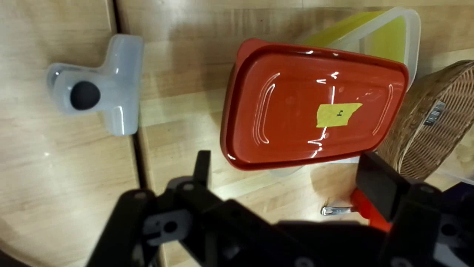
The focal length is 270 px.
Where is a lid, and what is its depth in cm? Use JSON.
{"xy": [289, 108], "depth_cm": 24.3}
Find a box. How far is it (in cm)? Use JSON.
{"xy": [389, 38], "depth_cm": 34.0}
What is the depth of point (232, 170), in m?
0.35
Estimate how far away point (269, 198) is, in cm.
41.2
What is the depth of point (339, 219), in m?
0.55
